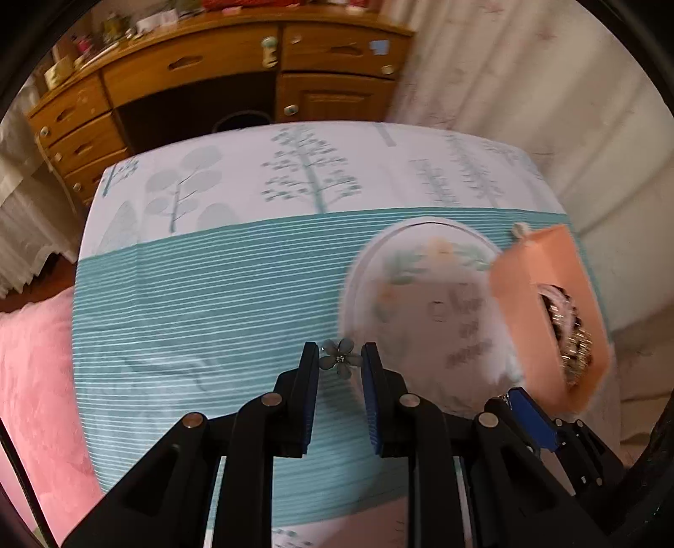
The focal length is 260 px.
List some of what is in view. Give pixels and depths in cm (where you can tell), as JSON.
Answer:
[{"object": "pink blanket", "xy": [38, 380]}, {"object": "small grey flower brooch", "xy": [340, 359], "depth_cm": 16.9}, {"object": "peach box", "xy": [522, 278], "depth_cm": 17.0}, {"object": "wooden desk", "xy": [211, 72]}]

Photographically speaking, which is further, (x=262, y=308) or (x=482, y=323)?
(x=482, y=323)

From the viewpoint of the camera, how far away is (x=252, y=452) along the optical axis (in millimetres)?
50

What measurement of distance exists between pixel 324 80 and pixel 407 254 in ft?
2.12

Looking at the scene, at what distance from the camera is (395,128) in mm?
274

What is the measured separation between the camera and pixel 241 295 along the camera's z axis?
0.17 meters

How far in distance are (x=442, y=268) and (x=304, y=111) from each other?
68.8 centimetres

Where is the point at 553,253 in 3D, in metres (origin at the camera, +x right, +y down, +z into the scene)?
(0.262, -0.039, 0.229)

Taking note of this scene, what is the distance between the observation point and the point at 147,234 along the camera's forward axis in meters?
0.18

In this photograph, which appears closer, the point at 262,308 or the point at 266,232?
the point at 262,308

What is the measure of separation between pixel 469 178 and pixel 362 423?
28.6cm

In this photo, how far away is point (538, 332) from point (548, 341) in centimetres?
1.3

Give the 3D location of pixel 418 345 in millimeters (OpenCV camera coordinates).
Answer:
(61, 44, 181)

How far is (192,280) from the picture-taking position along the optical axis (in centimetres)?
17.1

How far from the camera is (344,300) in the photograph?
18.4 cm

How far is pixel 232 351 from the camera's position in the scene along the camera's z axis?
0.521 ft

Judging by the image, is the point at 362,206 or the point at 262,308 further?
the point at 362,206

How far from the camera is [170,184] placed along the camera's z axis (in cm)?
19.7
